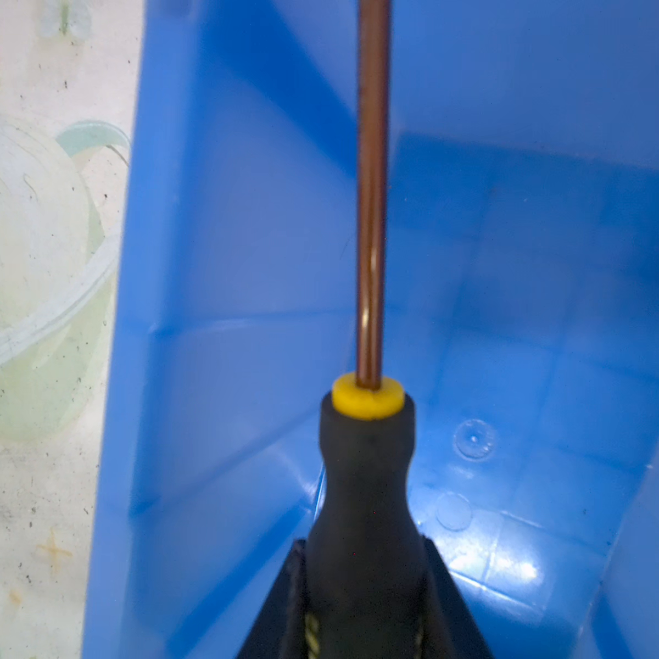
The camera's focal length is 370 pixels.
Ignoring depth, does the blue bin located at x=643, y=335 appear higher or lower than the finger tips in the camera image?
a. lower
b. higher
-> b.
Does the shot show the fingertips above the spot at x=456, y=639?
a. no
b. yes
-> b.
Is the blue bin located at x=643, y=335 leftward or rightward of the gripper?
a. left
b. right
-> b.
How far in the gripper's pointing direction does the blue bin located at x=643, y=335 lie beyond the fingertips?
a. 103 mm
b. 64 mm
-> b.
